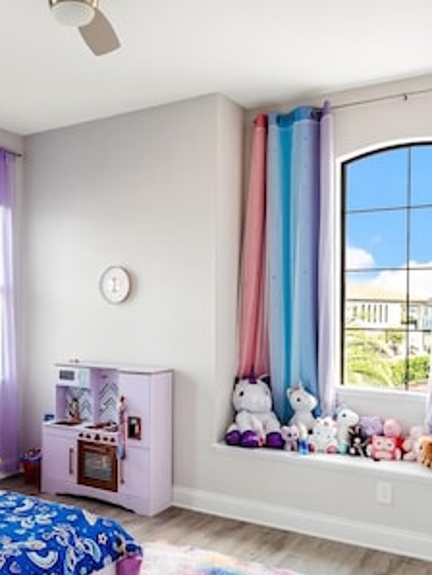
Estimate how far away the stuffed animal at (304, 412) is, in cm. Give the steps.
Endpoints: (300, 384), (303, 437)
True size ≈ 36.1 cm
Size in the image = sqrt((303 - 300)^2 + (437 - 384)^2) = 53 px
Focal length ≈ 620 px
Distance from the camera = focal length * true size / size in the image = 620 * 36.1 / 53 = 422.3 cm
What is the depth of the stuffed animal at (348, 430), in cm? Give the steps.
Endpoints: (346, 407), (346, 454)
True size ≈ 30.6 cm
Size in the image = 454 - 407 = 47 px
Distance from the camera = focal length * true size / size in the image = 620 * 30.6 / 47 = 403.7 cm
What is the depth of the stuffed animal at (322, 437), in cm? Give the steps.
Endpoints: (324, 416), (324, 453)
True size ≈ 24.6 cm
Size in the image = 453 - 416 = 37 px
Distance from the camera = focal length * true size / size in the image = 620 * 24.6 / 37 = 412.2 cm
